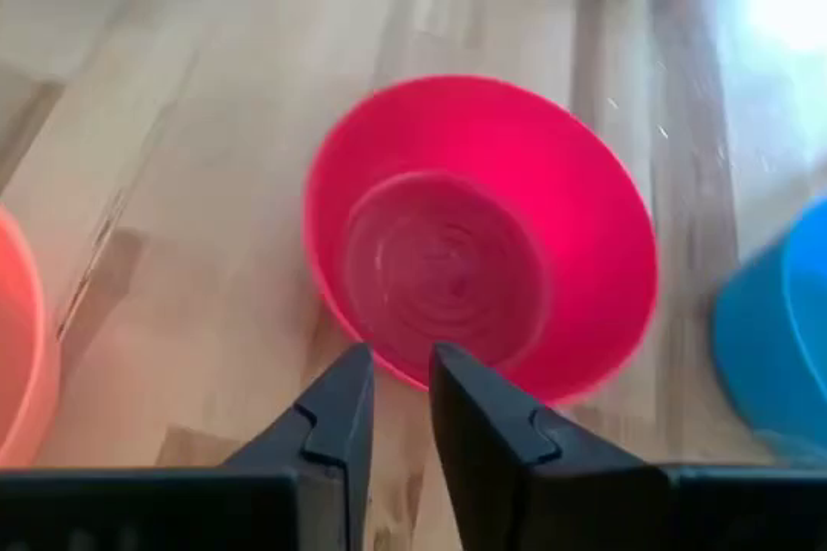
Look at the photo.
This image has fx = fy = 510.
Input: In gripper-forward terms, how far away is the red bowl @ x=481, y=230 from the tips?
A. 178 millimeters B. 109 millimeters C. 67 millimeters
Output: B
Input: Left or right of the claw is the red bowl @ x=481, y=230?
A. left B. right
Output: B
